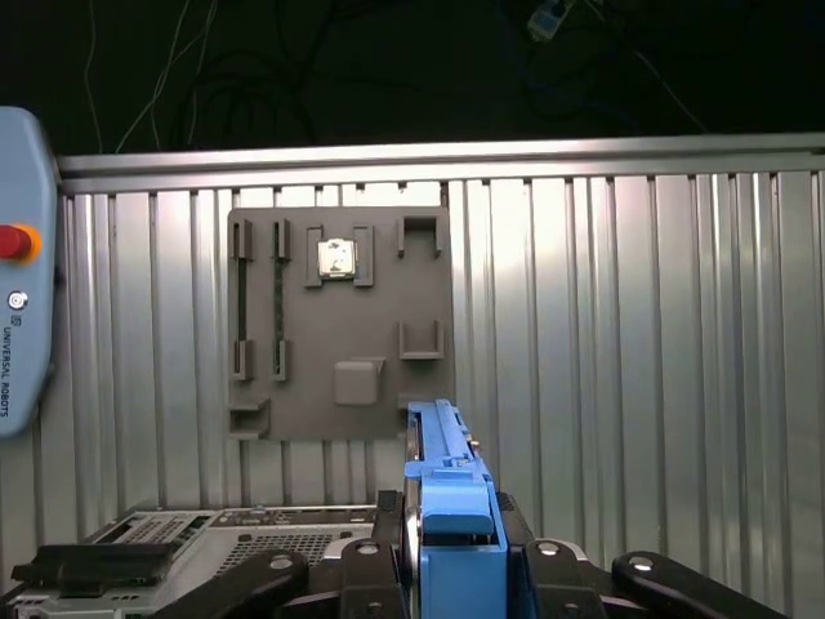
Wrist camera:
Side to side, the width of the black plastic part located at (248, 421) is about 3.3 cm.
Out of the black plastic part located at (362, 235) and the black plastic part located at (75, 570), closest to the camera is the black plastic part located at (75, 570).
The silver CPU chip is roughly 3.4 cm across.
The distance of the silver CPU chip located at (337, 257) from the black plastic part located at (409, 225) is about 7.2 cm.
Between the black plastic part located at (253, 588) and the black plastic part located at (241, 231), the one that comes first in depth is the black plastic part located at (253, 588).
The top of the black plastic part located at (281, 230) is 3.2 cm above the table.
